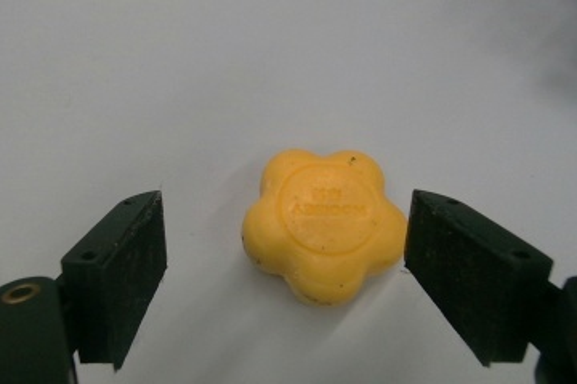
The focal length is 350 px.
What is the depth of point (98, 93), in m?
0.20
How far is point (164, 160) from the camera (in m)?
0.18
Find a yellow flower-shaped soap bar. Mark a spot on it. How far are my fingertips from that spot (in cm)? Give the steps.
Where the fingertips would meet: pixel (279, 215), depth: about 11.4 cm
Yellow flower-shaped soap bar: pixel (324, 224), depth: about 12.9 cm
Ahead = object depth - fingertip depth = 12.9 - 11.4 = 1.5 cm
Right of the fingertips: about 1.8 cm
Down from the fingertips: about 0.5 cm
Straight-line distance = sqrt(ahead^2 + right^2 + down^2) = sqrt(1.5^2 + 1.8^2 + 0.5^2) = 2.4 cm
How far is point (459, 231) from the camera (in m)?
0.08
